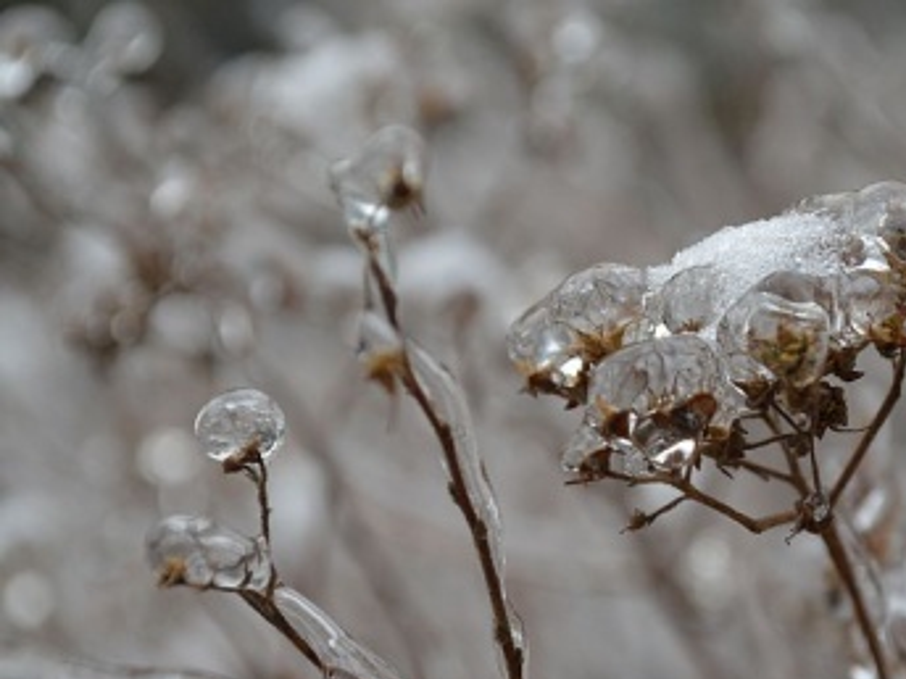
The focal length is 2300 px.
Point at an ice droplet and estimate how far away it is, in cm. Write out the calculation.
Pixel: (657, 403)
Edges: (567, 456), (722, 369)
Span in the image = √((722 - 567)² + (456 - 369)²) = 178 px
Real span ≈ 1.6 cm
Depth = focal length × real span / span in the image = 2300 × 1.6 / 178 = 20.7 cm
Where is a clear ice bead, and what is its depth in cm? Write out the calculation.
Pixel: (206, 556)
Edges: (146, 540), (272, 572)
Span in the image = √((272 - 146)² + (572 - 540)²) = 130 px
Real span ≈ 1.2 cm
Depth = focal length × real span / span in the image = 2300 × 1.2 / 130 = 21.2 cm
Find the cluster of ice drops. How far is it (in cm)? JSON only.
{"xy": [794, 335], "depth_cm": 19.9}
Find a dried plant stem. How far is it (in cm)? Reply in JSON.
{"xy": [485, 564], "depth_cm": 21.6}
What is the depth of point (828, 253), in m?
0.21
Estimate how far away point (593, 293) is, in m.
0.21
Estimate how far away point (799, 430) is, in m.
0.21
